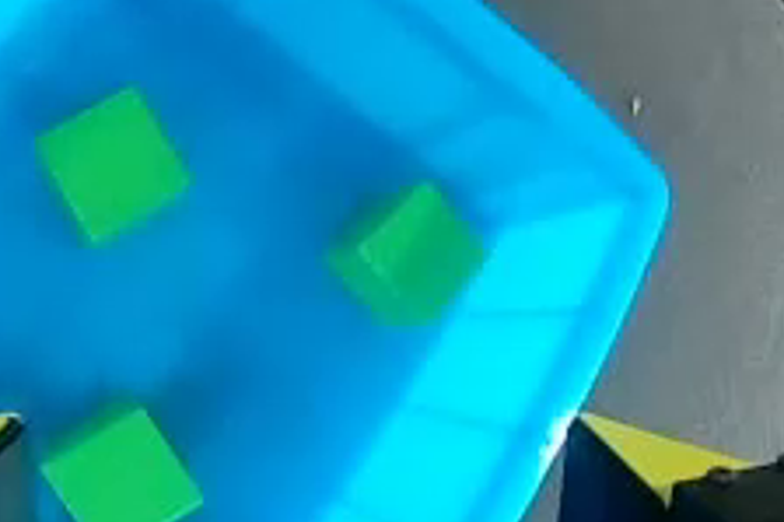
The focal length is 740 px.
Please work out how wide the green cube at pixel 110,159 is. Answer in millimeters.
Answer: 29 mm.
